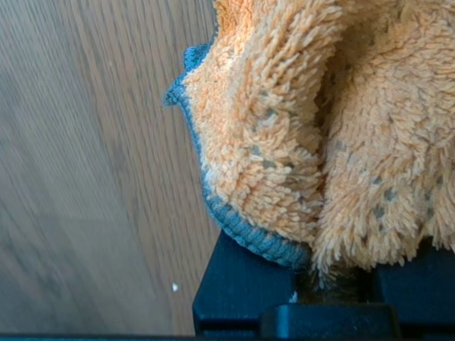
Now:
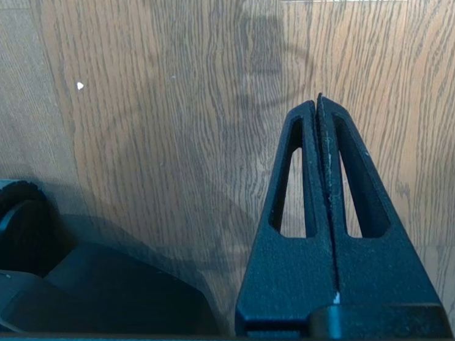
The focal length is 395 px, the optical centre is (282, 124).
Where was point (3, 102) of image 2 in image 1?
[110, 287]
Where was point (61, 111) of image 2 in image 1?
[159, 302]
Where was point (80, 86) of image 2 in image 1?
[175, 286]
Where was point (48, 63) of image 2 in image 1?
[146, 266]
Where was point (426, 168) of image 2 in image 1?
out of view
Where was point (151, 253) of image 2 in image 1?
out of view
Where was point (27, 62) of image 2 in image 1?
[128, 262]
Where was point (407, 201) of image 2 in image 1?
out of view
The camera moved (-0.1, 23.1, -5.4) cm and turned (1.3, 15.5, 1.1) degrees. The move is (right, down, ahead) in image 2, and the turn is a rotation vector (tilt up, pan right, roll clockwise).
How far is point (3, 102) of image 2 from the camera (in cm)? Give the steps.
Match in image 1: (110, 287)
Lens distortion: small
Without the rotation = (110, 287) rotated by (-1.3, -15.5, -1.1) degrees = (-37, 333)
Disparity in y = 333 − 102 = 231 px
Pixels from centre = 333 − 124 = 209 px
Depth = (focal length × move down − pixels from centre × move ahead) / disparity = (395 × 23.1 − 209 × (-5.4)) / 231 = (9124.5 − (-1128.6)) / 231 = 10253.1 / 231 = 44.4 cm
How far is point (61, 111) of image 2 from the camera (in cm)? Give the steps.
Match in image 1: (159, 302)
Lens distortion: small
Without the rotation = (159, 302) rotated by (-1.3, -15.5, -1.1) degrees = (29, 342)
Disparity in y = 342 − 111 = 231 px
Pixels from centre = 342 − 124 = 218 px
Depth = (focal length × move down − pixels from centre × move ahead) / disparity = (395 × 23.1 − 218 × (-5.4)) / 231 = (9124.5 − (-1177.2)) / 231 = 10301.7 / 231 = 44.6 cm
